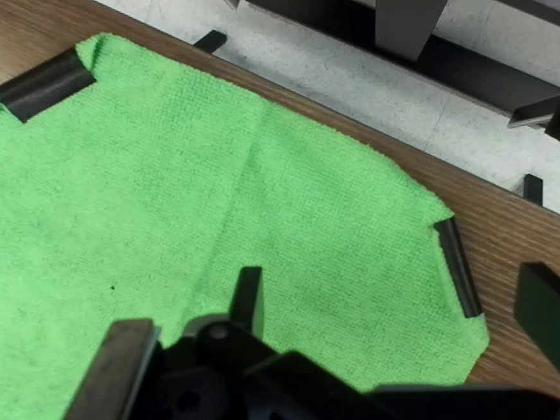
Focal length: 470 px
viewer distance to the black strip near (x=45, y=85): 24.4 centimetres
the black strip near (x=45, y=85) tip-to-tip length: 4.7 centimetres
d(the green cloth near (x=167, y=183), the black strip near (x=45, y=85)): 8.0 centimetres
